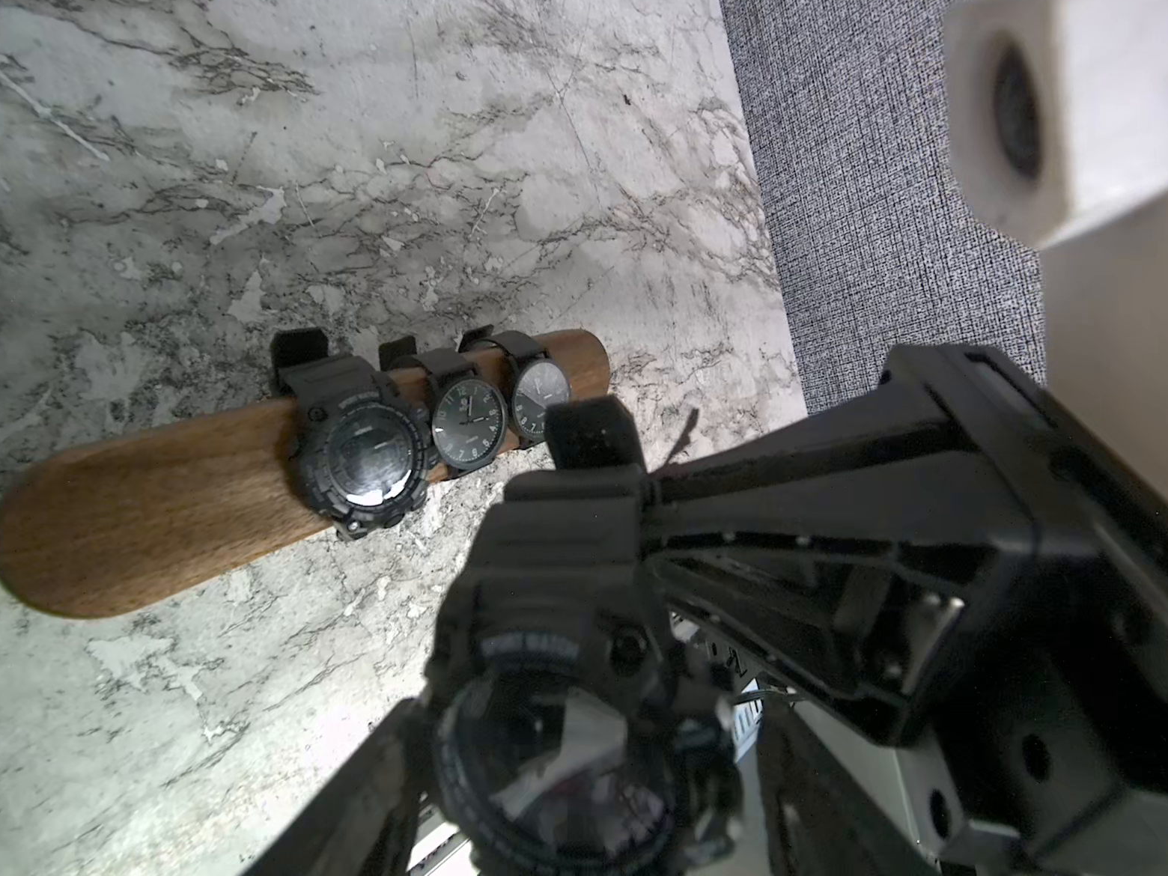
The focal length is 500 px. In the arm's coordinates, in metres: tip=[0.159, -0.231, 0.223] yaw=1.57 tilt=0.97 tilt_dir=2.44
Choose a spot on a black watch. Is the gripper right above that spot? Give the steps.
Black watch: at (365, 459)
Going straight down, the gripper lands at: (581, 720)
Offset right in the image: about -0.004 m
Offset up in the image: about 0.060 m
Image right, in the arm's axes = (cos(yaw), sin(yaw)) = (cos(1.57), sin(1.57)) = (0.001, 1.000)
Image up, in the arm's axes = (-sin(yaw), cos(yaw)) = (-1.000, 0.001)
Move = offset right * image right + offset up * image up = -0.004 * (0.001, 1.000) + 0.060 * (-1.000, 0.001) = (-0.060, -0.004) m
Target = tip + move = (0.159, -0.231) + (-0.060, -0.004) = (0.099, -0.235) m
Length of the move = sqrt((-0.060)^2 + (-0.004)^2) = 0.060 m
Lined up (within 0.02 m)? 0.060 >= 0.02, so no
